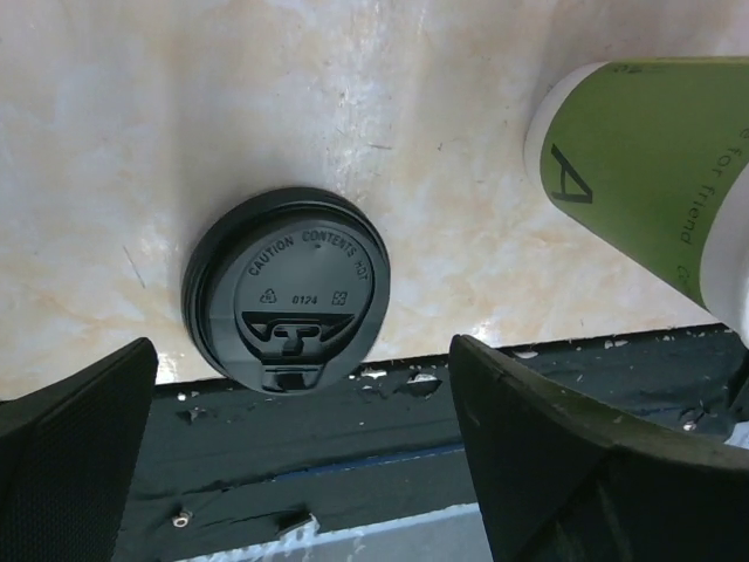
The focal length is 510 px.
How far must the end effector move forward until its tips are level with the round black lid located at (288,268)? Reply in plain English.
Along where the gripper points, the separation between its tips and the round black lid located at (288,268) is 0.050 m.
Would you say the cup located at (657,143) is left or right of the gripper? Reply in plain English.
Aligning the TCP with the cup located at (657,143) requires a shift to the right.
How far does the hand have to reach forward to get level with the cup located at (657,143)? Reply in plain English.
The approach-axis offset between the TCP and the cup located at (657,143) is 0.050 m.
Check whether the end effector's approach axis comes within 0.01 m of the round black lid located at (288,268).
no
